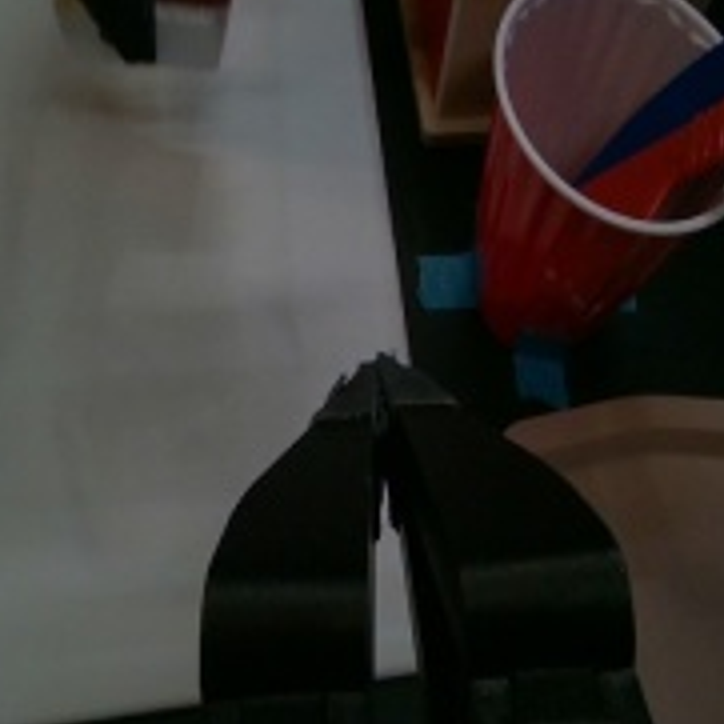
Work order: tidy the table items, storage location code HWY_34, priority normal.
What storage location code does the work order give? HWY_34
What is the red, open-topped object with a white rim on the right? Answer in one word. Cup
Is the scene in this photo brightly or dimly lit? The scene is dimly lit.
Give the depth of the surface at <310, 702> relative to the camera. 73 millimetres
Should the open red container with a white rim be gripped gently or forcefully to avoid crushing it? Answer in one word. Gently
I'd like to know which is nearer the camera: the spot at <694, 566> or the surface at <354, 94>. The spot at <694, 566>
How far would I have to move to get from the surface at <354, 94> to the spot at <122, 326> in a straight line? 163 millimetres
